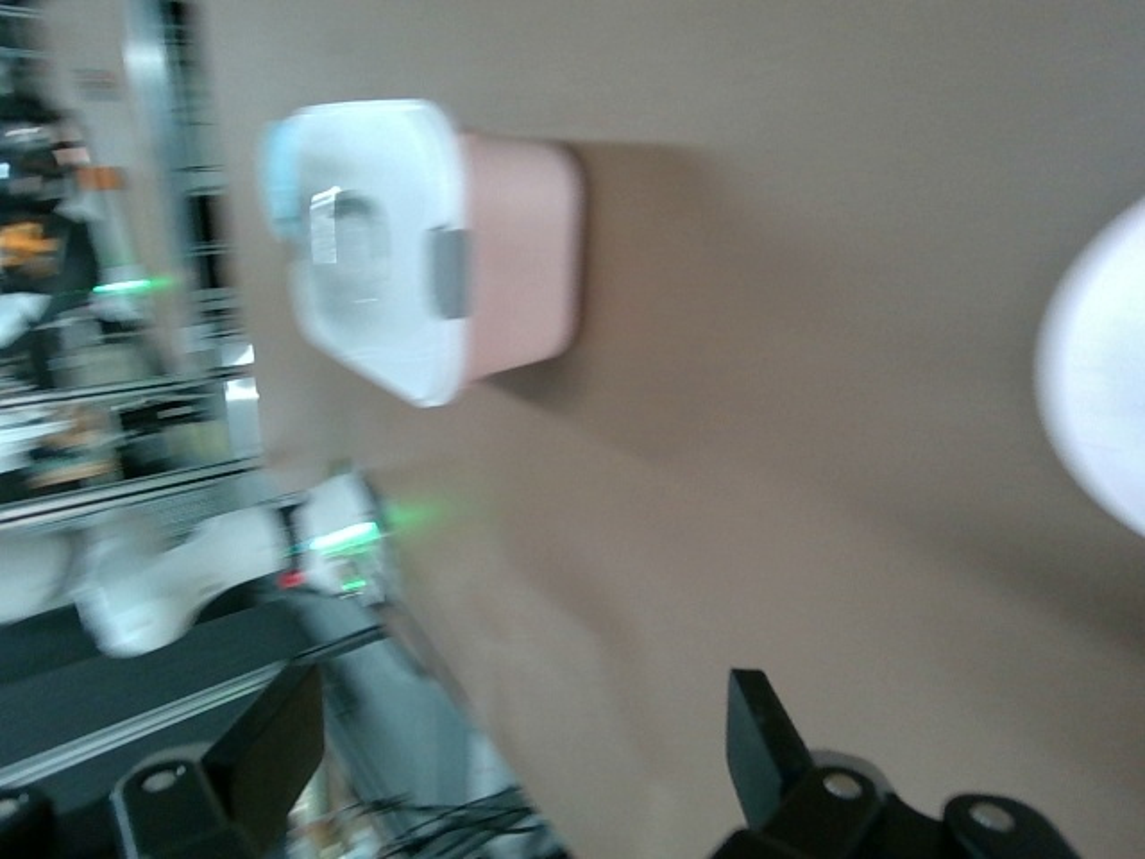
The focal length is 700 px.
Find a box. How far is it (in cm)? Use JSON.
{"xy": [412, 251], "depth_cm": 54.0}
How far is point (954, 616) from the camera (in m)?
0.420
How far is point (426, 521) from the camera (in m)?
0.974
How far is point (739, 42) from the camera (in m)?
0.457
